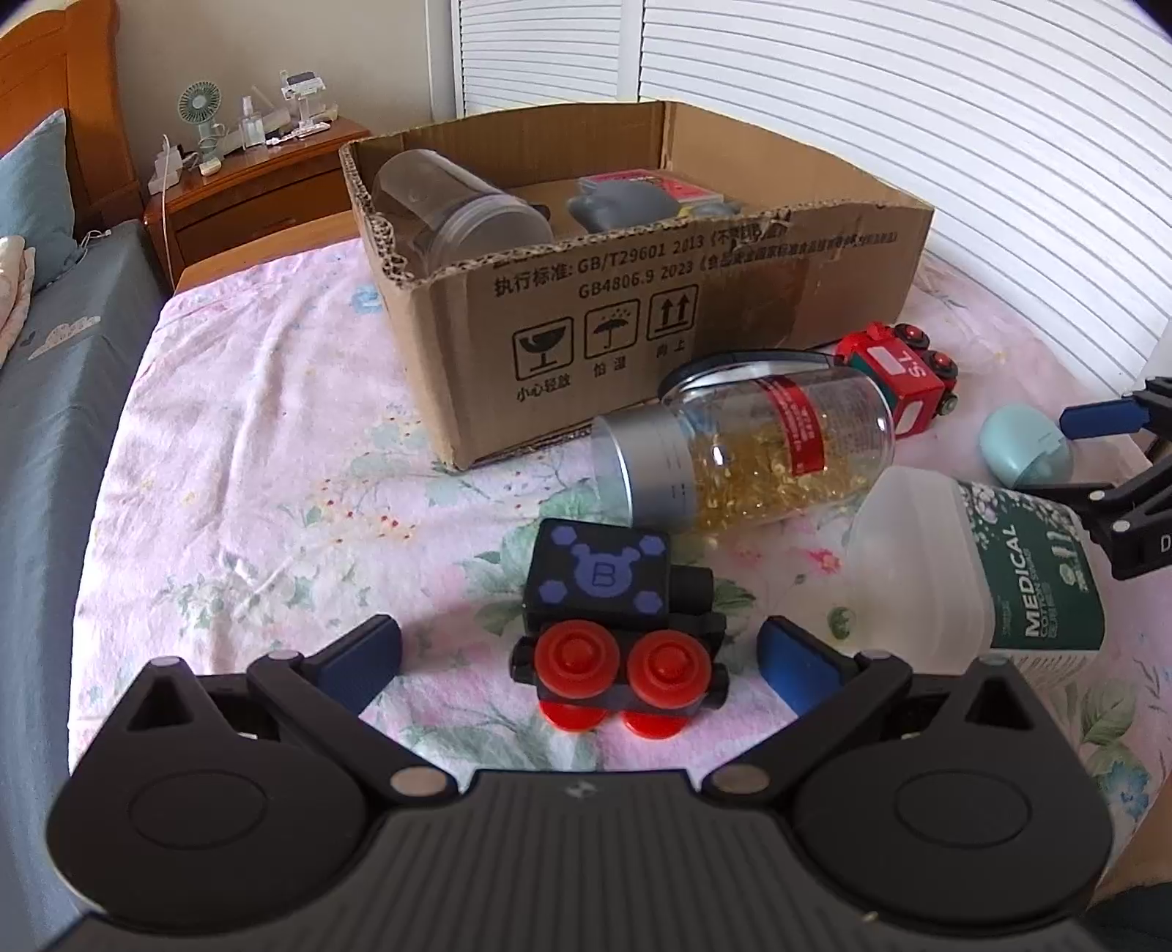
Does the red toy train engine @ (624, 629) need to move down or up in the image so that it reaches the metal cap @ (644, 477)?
Up.
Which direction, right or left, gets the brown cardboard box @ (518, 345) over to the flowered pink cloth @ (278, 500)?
Left.
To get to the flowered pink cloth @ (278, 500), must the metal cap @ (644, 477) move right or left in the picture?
Left.
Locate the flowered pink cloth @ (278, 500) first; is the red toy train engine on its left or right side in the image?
Right.
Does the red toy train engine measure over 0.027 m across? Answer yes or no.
Yes.
